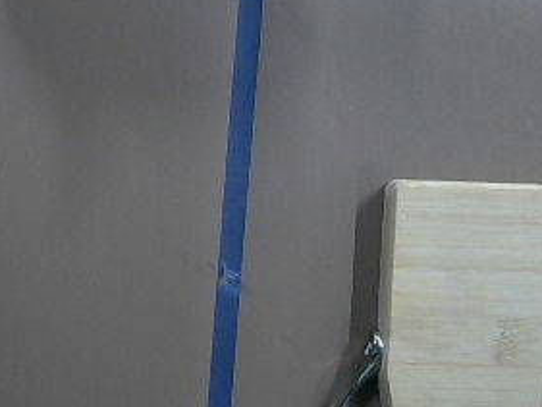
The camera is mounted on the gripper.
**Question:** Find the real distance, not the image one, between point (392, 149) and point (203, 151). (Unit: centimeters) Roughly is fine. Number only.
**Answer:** 8

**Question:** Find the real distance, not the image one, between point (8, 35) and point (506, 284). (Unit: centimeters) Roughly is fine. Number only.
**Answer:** 22

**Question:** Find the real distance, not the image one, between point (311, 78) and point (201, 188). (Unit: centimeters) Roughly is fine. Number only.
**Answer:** 6

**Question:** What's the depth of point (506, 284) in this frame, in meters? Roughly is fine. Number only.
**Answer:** 0.36

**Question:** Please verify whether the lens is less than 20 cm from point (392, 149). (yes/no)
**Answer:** no

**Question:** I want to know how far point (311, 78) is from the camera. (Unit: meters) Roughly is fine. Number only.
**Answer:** 0.36

